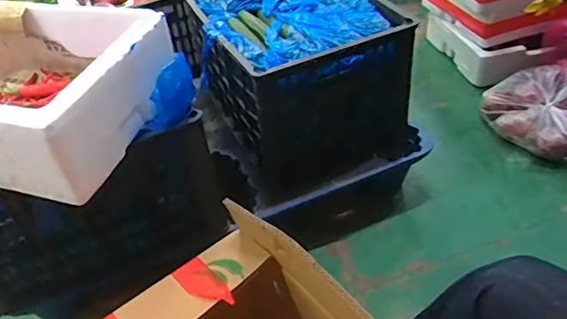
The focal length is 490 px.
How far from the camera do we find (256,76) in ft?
2.869

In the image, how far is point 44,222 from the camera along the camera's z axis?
789mm

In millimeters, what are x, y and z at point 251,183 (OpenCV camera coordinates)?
(-75, 53, 1113)

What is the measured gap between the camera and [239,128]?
1.191 meters

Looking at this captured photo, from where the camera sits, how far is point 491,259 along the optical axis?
1.109 metres

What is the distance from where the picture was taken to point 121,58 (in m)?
0.687

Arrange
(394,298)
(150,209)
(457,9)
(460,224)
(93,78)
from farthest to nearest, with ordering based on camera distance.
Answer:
(457,9) > (460,224) > (394,298) > (150,209) > (93,78)

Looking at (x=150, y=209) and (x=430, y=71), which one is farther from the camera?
(x=430, y=71)

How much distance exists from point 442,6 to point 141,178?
4.003 ft

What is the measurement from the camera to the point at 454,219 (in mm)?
1166

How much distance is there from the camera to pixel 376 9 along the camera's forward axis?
40.52 inches

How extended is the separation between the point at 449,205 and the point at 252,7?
0.646 metres

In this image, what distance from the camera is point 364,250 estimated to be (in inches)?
43.54

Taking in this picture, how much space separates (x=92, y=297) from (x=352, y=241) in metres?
0.567

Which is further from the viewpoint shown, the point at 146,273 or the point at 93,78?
the point at 146,273

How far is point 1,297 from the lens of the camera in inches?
33.53

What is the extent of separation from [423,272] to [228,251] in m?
0.482

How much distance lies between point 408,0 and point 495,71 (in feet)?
2.086

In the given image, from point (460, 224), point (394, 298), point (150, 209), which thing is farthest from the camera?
point (460, 224)

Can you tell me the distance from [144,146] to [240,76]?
275mm

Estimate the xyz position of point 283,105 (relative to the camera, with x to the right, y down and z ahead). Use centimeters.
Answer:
(-0.1, -10.5, 96.0)

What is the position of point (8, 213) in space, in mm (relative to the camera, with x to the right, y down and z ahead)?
(-446, 88, 756)

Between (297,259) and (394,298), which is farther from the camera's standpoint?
(394,298)
